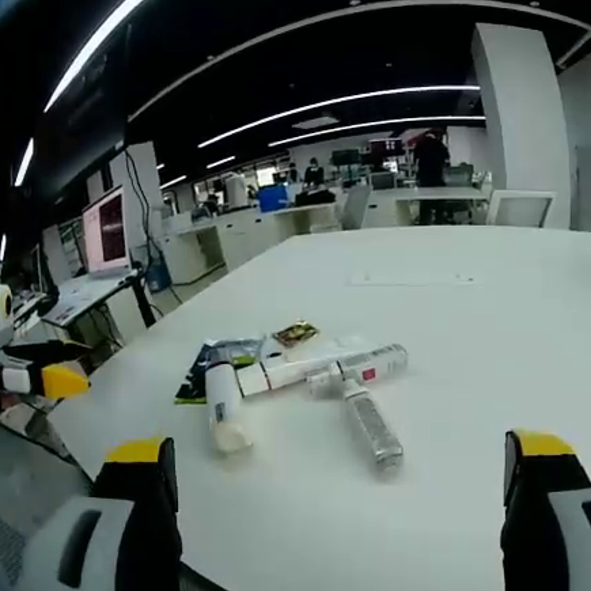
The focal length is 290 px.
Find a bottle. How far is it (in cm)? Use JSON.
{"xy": [364, 367], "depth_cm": 32.6}
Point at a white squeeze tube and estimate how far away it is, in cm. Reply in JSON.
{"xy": [223, 387], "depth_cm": 30.2}
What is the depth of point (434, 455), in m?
0.230
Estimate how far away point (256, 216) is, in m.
2.695
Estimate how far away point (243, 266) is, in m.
0.932
